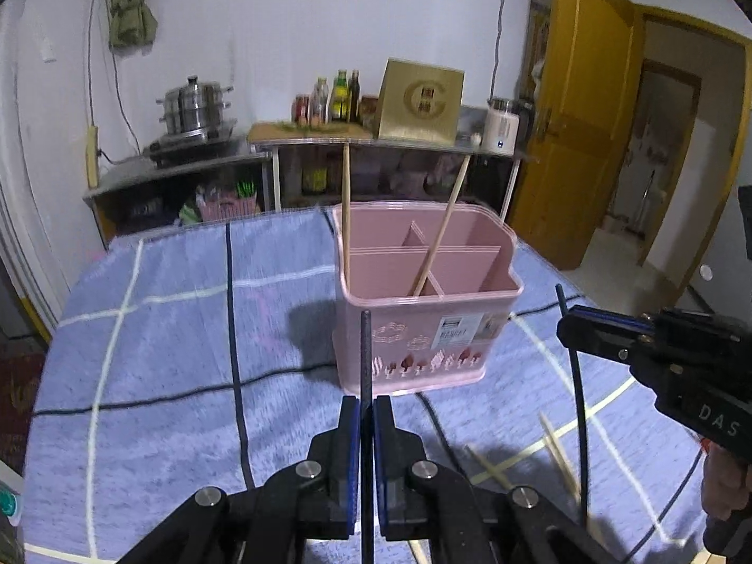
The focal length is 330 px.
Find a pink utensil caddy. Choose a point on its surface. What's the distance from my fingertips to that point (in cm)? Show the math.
Where the fingertips would meet: at (368, 406), depth ≈ 13.1 cm
Pink utensil caddy: at (435, 339), depth ≈ 25.6 cm
Ahead = object depth - fingertip depth = 25.6 - 13.1 = 12.5 cm
Right of the fingertips ≈ 5.3 cm
Down from the fingertips ≈ -2.1 cm
Distance = √(ahead² + right² + down²) = √(12.5² + 5.3² + (-2.1)²) = 13.7 cm
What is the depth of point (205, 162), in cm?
88.0
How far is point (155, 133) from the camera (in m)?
1.078
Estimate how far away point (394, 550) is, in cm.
19.0
